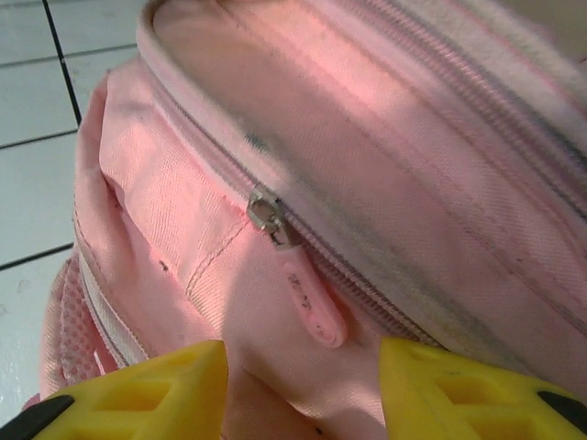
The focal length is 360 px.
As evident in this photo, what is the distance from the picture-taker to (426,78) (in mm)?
91

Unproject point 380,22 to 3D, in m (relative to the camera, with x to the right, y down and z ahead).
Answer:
(0.023, -0.054, 0.096)

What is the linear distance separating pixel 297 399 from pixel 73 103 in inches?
11.45

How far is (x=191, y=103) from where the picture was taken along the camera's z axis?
10.3 centimetres

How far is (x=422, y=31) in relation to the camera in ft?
0.296

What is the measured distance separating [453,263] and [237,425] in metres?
0.070

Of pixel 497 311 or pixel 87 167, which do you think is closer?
pixel 497 311

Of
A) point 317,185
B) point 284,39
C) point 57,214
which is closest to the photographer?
point 317,185

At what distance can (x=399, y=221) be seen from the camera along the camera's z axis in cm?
8.7

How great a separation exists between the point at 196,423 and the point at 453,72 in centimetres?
9.6

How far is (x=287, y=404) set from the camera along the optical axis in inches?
3.93

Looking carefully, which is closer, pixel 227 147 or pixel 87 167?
pixel 227 147

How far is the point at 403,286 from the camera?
0.083 metres

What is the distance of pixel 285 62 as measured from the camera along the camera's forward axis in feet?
0.368

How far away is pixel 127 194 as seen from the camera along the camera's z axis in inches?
4.93

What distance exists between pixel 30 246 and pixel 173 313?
15.2 centimetres

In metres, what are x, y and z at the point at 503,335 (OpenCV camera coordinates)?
(0.048, 0.025, 0.082)
